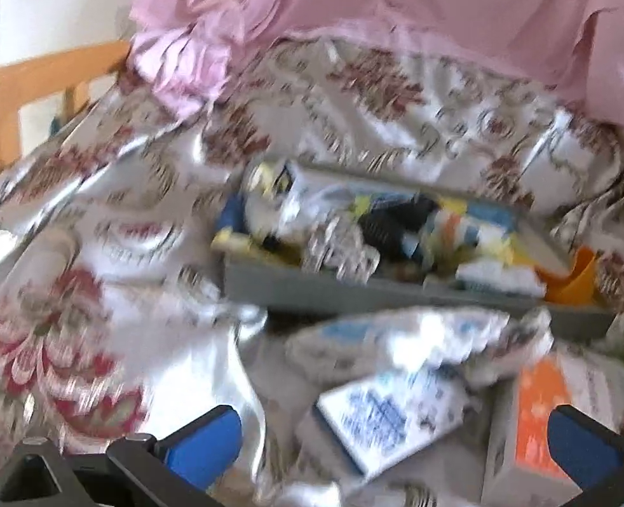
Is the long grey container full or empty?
Full of assorted items
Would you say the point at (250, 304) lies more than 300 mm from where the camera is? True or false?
true
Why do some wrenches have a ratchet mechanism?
A ratchet lets you keep turning a fastener in one direction without lifting the wrench off and repositioning it after each swing.
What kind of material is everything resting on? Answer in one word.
Fabric
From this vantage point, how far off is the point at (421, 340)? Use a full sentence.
The z-distance from the camera to the point at (421, 340) is 274 mm.
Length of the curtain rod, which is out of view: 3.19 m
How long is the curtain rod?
The curtain rod is 3.19 m long.
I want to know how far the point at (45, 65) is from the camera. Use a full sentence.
The estimated depth of the point at (45, 65) from the camera is 514 mm.
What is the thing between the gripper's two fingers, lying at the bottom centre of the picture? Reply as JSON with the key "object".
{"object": "small white box or packet with blue printing"}
